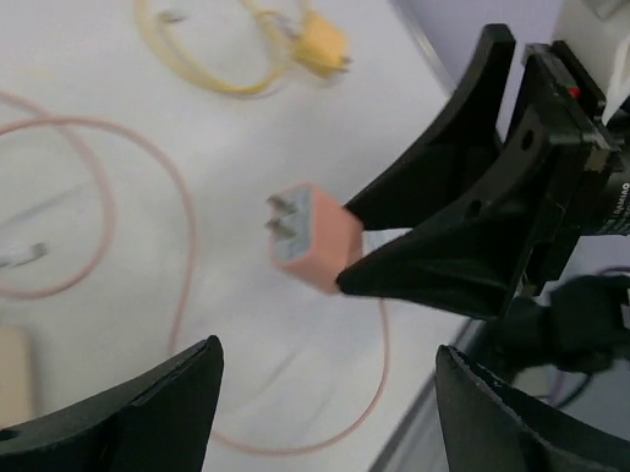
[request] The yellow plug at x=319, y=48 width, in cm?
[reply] approximately 5.1 centimetres
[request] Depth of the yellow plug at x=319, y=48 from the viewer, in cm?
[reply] approximately 45.1 centimetres
